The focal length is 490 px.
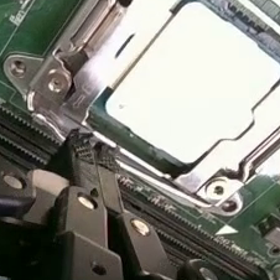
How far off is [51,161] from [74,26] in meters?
0.042

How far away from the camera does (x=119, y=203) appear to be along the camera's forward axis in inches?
5.29

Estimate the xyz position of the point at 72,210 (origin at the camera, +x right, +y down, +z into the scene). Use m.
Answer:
(-0.015, 0.016, 0.112)

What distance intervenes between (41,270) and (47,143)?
8.2 cm

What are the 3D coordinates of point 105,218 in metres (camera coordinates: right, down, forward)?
(-0.008, 0.019, 0.119)

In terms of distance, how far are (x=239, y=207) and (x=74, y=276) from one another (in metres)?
0.118

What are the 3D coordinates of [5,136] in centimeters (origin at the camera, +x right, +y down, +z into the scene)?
(-4.7, -0.1, 16.8)

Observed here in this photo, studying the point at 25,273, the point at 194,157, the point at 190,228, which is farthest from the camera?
the point at 190,228

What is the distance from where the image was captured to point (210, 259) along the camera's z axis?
0.669 feet

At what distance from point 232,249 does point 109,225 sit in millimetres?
93

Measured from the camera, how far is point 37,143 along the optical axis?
17.2cm

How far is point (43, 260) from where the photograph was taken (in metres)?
0.099

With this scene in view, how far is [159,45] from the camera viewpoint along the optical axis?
152 mm

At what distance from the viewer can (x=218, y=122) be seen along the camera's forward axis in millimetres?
167

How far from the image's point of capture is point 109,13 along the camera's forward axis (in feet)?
0.485

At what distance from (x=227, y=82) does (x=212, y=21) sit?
0.020 m

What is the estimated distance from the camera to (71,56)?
154 mm

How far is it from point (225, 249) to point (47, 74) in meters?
0.103

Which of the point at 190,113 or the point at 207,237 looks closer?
the point at 190,113

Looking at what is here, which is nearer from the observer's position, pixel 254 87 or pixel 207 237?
pixel 254 87

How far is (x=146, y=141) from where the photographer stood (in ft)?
0.562

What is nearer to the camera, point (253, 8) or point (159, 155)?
point (253, 8)

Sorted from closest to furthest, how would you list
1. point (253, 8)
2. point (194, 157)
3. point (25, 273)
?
point (25, 273) → point (253, 8) → point (194, 157)
